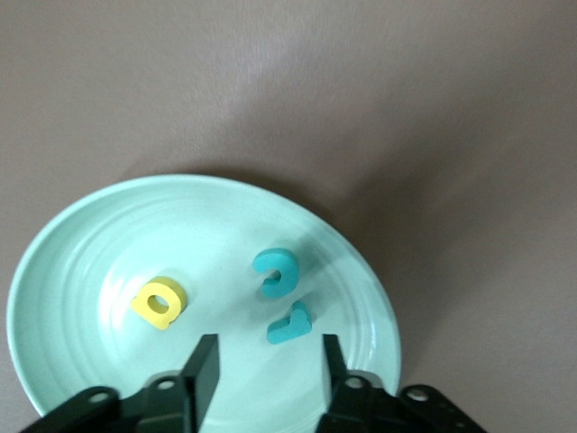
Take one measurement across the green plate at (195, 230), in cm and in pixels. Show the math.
Physical size ≈ 18.3 cm
Edge pixels: (8, 304), (389, 304)
Size in the image = 389 − 8 = 381 px
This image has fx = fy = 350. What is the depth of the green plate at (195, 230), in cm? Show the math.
Distance from the camera = focal length × physical size ÷ size in the image = 350 × 18.3 ÷ 381 = 16.8 cm
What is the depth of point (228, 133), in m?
0.17
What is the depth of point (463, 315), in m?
0.19
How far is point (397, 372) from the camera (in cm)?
17.3
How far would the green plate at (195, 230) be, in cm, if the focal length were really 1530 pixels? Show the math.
Distance from the camera = focal length × physical size ÷ size in the image = 1530 × 18.3 ÷ 381 = 73.5 cm
